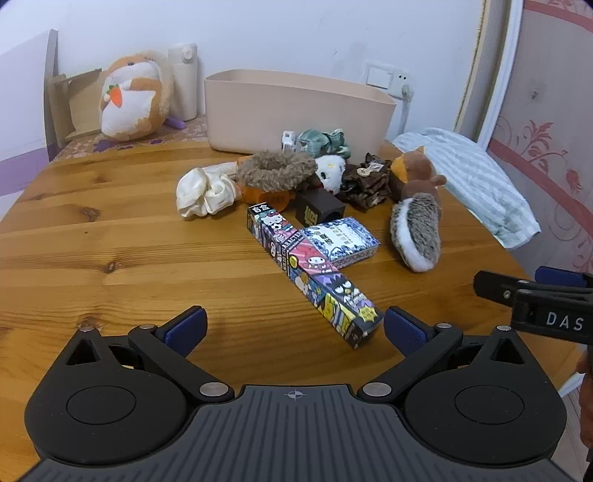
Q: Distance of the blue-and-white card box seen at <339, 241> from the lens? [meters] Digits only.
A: 0.244
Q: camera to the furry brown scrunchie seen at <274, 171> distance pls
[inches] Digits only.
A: 9.9
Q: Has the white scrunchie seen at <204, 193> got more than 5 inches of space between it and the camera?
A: yes
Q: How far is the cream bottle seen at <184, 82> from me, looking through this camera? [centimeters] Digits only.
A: 47.1
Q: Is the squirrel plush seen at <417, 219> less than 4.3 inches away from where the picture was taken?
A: no
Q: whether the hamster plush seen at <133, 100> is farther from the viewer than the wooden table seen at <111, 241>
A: yes
